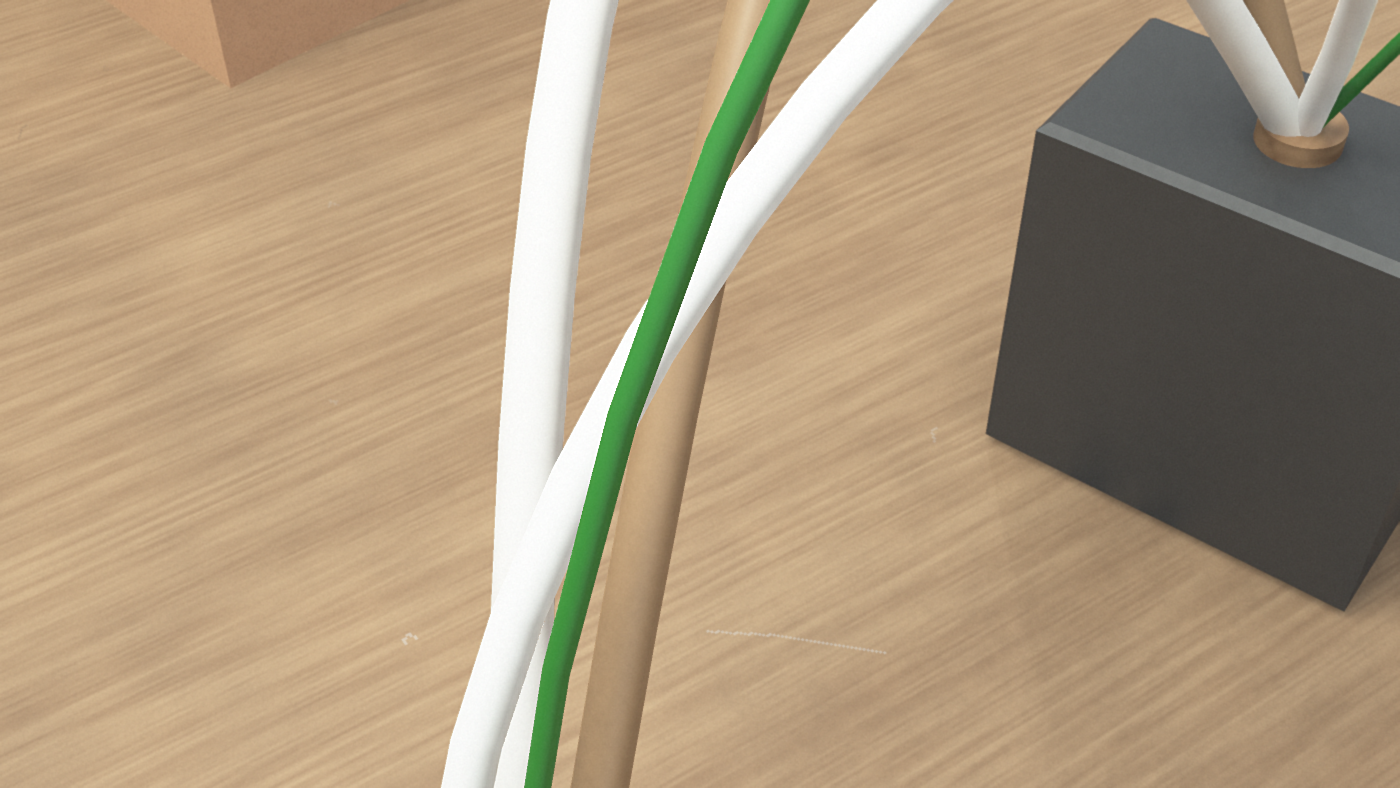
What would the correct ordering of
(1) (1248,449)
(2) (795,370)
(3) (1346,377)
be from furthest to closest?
(2) (795,370) → (1) (1248,449) → (3) (1346,377)

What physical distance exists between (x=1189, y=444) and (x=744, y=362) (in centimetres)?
12.1

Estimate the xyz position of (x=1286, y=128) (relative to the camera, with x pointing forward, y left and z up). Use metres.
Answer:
(0.362, -0.122, 0.055)

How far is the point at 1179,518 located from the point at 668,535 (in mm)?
216

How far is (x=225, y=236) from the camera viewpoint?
503 millimetres

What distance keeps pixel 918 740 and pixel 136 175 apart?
0.295 metres

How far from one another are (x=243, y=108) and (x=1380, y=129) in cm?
33.9

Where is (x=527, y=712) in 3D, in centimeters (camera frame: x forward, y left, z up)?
(24.1, 2.4, -4.4)

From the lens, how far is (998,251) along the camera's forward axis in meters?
0.498

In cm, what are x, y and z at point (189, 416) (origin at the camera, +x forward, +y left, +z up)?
(45.1, 13.2, -0.6)

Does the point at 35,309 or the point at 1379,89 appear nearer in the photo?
the point at 35,309

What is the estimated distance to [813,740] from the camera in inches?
15.00

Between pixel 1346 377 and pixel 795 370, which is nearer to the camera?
pixel 1346 377

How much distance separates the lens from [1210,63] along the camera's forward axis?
1.284 ft

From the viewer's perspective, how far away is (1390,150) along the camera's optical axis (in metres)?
0.368

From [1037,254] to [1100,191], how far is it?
0.087ft

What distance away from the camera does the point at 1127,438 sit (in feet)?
1.358

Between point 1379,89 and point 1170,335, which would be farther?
point 1379,89

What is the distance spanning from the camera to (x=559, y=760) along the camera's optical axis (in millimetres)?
377

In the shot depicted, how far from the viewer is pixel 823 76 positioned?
204 mm

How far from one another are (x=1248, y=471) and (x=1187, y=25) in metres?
0.234

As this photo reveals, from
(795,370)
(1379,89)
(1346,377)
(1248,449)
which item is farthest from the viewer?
(1379,89)

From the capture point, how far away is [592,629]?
402mm
